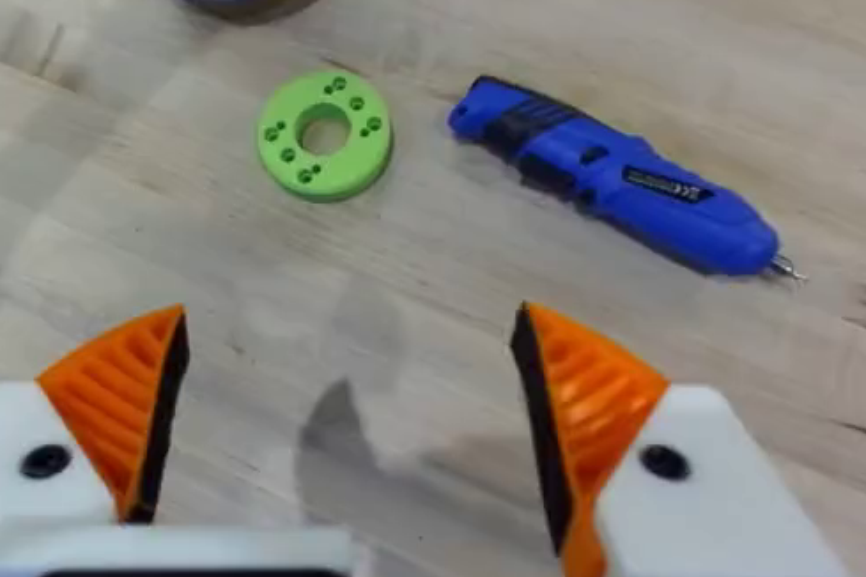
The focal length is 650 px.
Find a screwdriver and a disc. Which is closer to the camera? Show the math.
Screwdriver: pixel (620, 172), depth ≈ 37.9 cm
Disc: pixel (323, 135), depth ≈ 44.8 cm
Depths: 37.9 < 44.8
Closer to the camera: screwdriver
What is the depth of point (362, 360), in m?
0.416
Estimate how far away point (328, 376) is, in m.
0.416
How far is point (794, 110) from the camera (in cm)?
42.1
